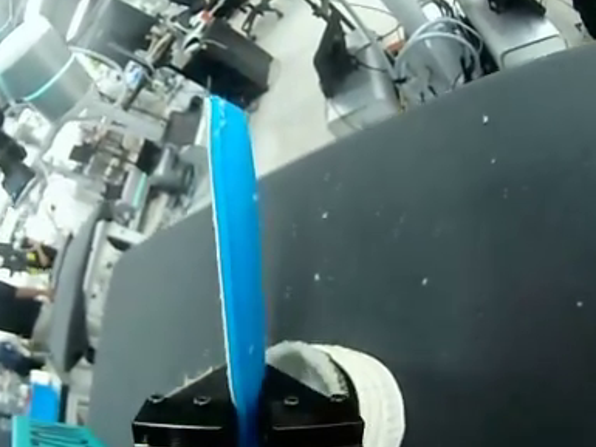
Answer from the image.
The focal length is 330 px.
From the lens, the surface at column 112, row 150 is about 316.6 centimetres away.
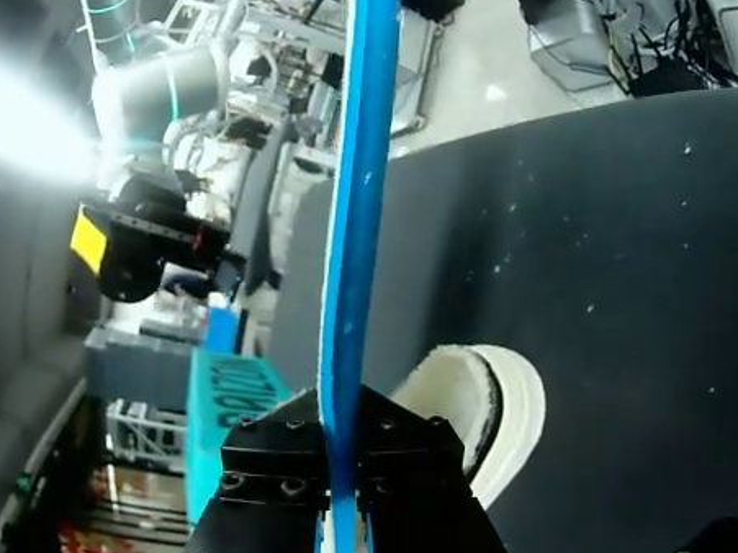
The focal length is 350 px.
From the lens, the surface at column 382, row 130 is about 6.4 centimetres away.
